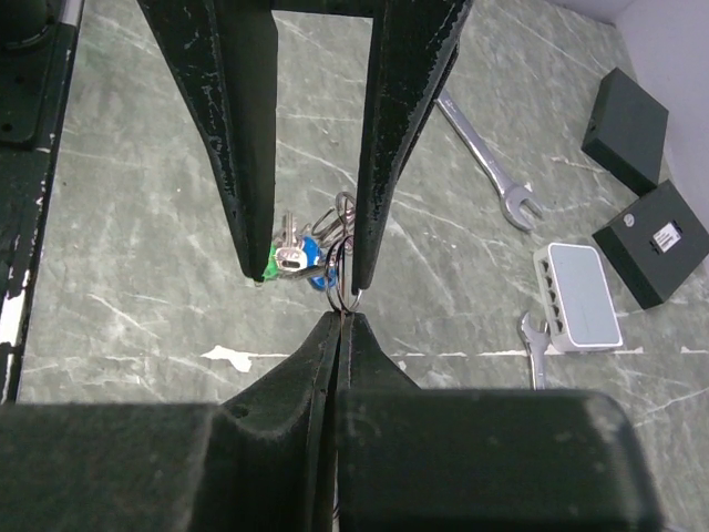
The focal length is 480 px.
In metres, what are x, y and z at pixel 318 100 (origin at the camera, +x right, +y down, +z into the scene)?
(-0.033, -0.153, 0.444)

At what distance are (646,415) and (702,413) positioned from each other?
88 mm

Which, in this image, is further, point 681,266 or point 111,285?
point 681,266

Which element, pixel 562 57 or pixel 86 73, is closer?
pixel 86 73

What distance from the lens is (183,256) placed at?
1.132 feet

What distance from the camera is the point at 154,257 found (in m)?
0.34

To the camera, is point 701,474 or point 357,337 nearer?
point 357,337

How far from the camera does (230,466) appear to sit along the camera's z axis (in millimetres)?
40

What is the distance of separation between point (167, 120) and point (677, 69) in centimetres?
67.5

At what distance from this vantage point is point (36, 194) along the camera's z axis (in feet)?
1.05

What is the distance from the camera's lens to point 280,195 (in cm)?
39.4

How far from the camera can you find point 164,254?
0.34 metres

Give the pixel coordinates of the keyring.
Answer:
[338,295]

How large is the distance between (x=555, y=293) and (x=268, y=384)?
1.359 feet

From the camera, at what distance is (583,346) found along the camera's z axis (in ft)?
1.43

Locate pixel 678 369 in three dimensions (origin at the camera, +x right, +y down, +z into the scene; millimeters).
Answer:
(349, 111, 506)

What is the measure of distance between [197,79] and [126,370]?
0.26 m

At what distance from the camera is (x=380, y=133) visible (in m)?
0.10
